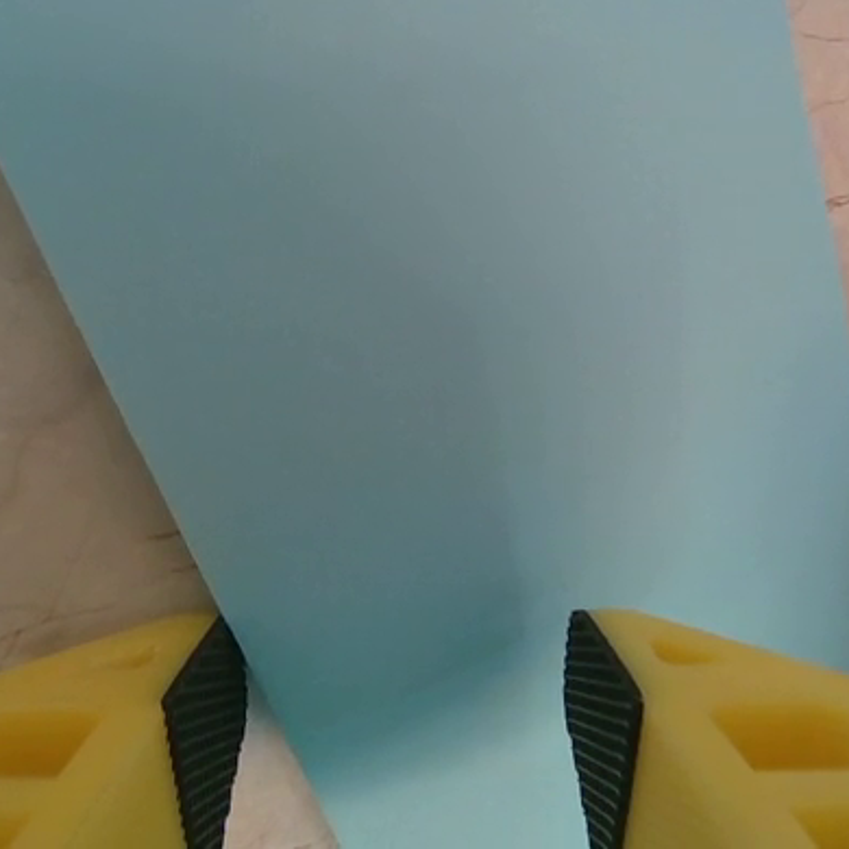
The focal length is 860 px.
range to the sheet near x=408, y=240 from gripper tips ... 4.5 cm
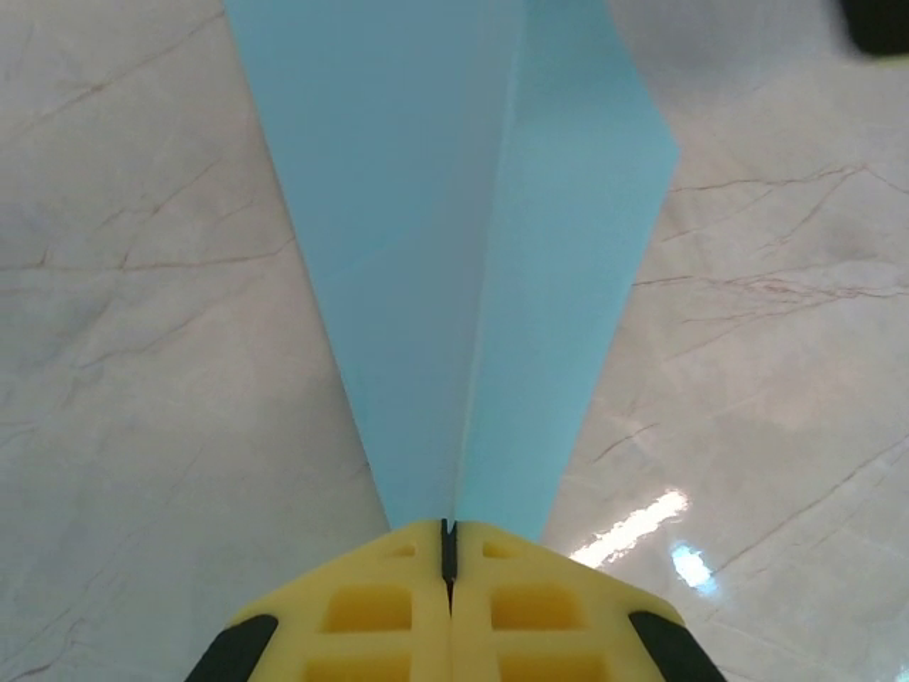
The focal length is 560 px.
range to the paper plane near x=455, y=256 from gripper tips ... 6.5 cm
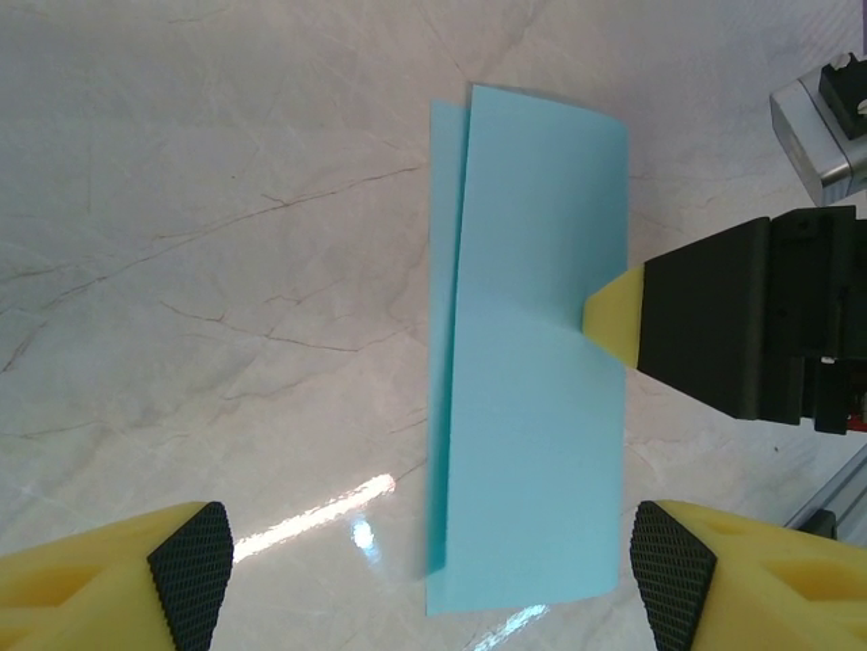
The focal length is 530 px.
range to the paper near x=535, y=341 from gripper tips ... 14.5 cm
